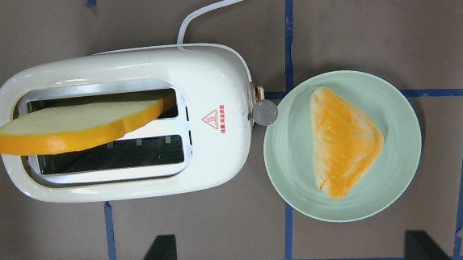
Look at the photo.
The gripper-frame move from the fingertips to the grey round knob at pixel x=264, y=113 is 0.9 cm to the left, 3.3 cm up and 19.0 cm forward.
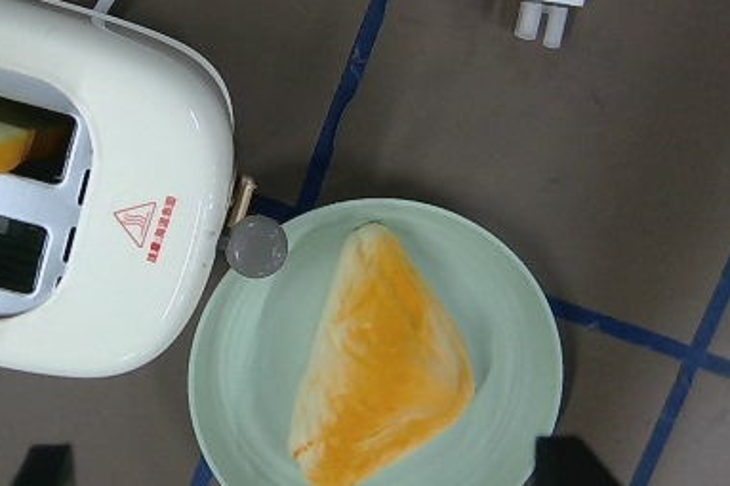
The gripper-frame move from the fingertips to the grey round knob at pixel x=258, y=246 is 0.4 cm to the left, 0.5 cm up and 17.9 cm forward.
